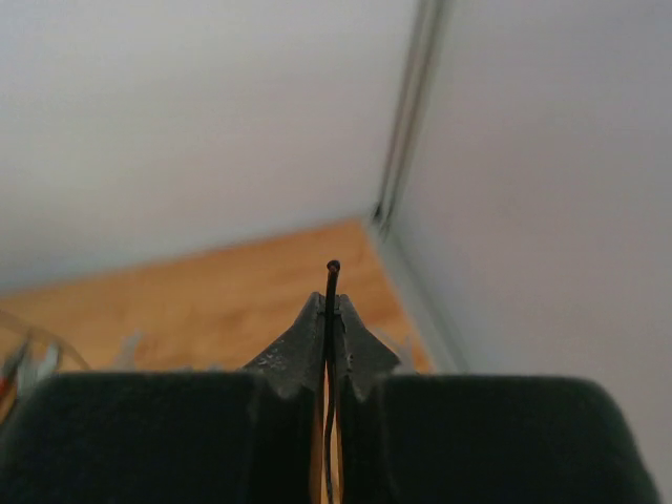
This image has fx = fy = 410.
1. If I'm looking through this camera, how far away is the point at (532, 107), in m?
0.395 m
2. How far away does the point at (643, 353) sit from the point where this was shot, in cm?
33.8 cm
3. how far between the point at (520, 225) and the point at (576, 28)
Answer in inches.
7.6 in
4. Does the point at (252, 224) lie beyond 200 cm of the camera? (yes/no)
no
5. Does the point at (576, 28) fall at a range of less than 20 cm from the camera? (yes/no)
no
